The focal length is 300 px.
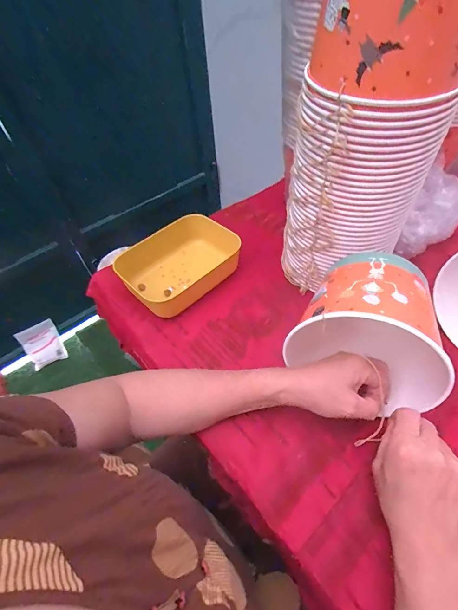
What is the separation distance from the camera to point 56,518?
0.20m

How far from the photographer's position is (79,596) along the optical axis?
17.8 centimetres

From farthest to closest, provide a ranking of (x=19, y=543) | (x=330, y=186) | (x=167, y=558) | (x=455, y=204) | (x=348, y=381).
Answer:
1. (x=455, y=204)
2. (x=330, y=186)
3. (x=348, y=381)
4. (x=167, y=558)
5. (x=19, y=543)

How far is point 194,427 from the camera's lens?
35.5 cm

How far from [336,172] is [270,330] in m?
0.23

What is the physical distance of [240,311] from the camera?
1.569ft

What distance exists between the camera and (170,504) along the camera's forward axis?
0.907 feet

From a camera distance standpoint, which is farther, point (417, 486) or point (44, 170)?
point (44, 170)

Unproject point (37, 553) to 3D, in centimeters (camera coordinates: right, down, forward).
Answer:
(-11.1, 14.5, 17.7)

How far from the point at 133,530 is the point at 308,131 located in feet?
1.36

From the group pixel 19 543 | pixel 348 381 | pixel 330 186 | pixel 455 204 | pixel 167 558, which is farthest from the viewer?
pixel 455 204

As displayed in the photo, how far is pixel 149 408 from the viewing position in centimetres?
33.9

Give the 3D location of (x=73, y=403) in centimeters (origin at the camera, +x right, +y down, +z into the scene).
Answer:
(-16.4, 10.4, 32.1)

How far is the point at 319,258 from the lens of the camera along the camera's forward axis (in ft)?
1.47

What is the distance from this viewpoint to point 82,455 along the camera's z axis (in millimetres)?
259

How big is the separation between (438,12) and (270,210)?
41.2 centimetres

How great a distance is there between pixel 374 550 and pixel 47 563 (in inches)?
11.29

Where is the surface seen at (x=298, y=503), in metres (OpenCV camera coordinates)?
(0.074, 0.212, 0.324)

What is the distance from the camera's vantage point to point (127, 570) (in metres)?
0.21

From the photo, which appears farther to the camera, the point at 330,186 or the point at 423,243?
the point at 423,243

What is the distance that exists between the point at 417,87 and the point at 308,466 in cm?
39.2

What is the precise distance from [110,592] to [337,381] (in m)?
0.25

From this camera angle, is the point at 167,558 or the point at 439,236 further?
the point at 439,236
